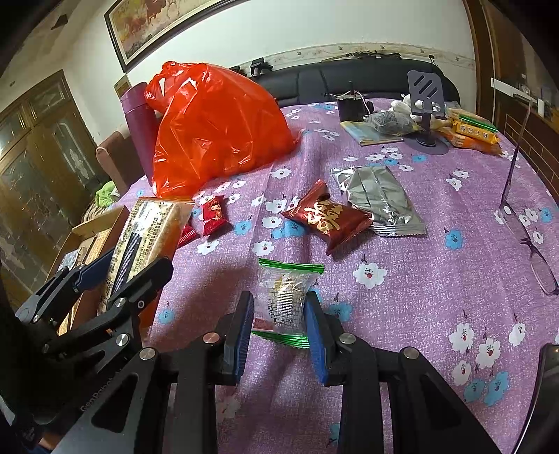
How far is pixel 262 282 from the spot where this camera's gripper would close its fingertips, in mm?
17

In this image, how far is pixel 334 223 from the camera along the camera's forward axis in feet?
0.565

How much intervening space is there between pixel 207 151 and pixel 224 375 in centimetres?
29.1

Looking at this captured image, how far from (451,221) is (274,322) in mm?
189

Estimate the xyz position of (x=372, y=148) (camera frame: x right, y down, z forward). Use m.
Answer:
(0.147, -0.140, 0.282)

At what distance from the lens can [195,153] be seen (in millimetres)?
281

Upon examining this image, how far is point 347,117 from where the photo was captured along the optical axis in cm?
36.4

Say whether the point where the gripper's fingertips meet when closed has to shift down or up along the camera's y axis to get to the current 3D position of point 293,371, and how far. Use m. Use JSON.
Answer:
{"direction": "down", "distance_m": 0.051}

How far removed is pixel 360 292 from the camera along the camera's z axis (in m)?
0.150

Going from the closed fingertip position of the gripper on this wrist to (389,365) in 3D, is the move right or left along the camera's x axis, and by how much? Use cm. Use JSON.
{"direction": "right", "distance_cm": 4.2}

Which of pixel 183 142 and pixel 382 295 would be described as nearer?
pixel 382 295

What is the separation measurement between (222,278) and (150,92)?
0.365 metres

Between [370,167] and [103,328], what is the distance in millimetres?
263

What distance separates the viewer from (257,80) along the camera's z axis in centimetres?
119.9

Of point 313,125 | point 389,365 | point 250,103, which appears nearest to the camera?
point 389,365

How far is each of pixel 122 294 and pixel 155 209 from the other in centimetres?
7.0

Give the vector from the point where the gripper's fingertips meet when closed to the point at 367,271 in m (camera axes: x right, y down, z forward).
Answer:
(0.072, -0.012, 0.030)

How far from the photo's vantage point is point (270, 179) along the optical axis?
278 millimetres

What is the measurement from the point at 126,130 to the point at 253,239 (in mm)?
1428

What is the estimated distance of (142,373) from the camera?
5.3 centimetres

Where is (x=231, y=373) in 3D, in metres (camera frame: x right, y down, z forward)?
(-0.016, 0.047, 0.065)

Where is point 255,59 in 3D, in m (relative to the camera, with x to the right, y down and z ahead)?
(-0.156, -1.354, 1.169)

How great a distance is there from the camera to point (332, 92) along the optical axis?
1046mm

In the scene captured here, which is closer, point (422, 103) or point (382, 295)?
point (382, 295)

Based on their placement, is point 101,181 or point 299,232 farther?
point 101,181

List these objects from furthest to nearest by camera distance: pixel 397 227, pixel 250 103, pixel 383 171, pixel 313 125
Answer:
pixel 313 125
pixel 250 103
pixel 383 171
pixel 397 227

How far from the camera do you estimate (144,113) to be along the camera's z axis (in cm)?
30.6
